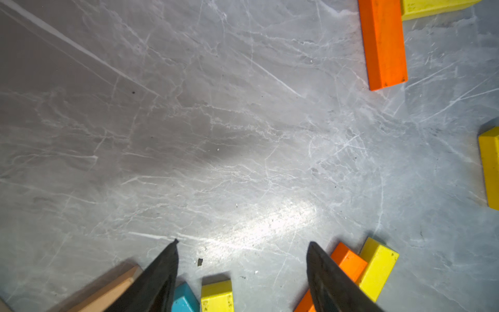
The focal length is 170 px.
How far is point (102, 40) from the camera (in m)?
0.135
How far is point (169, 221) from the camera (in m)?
0.158
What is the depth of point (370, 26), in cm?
15.8
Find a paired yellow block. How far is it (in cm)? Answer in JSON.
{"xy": [217, 300], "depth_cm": 15.8}
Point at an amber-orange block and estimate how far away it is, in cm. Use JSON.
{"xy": [380, 12], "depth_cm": 15.3}
